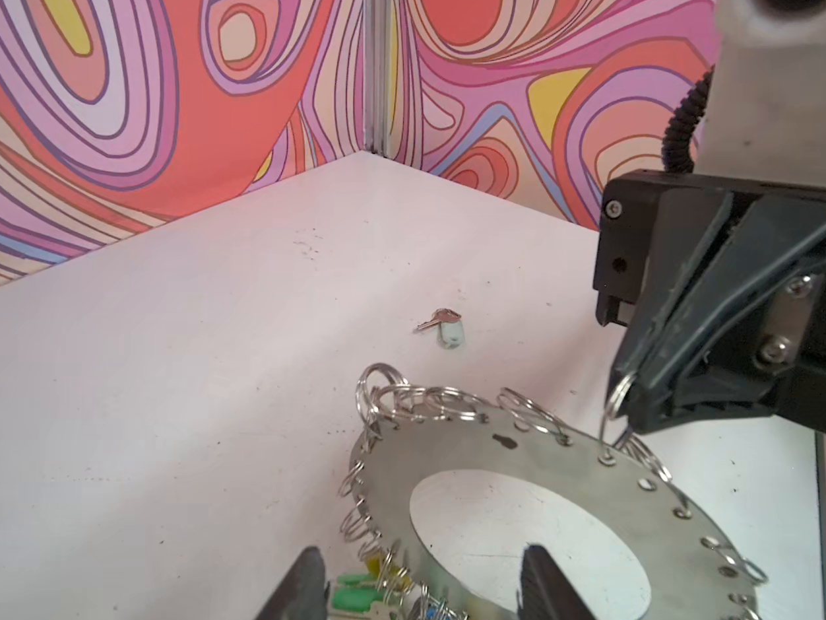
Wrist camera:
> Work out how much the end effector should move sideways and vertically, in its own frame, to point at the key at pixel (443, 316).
right by 2.3 cm and down by 11.5 cm
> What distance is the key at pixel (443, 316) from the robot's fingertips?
37.0 cm
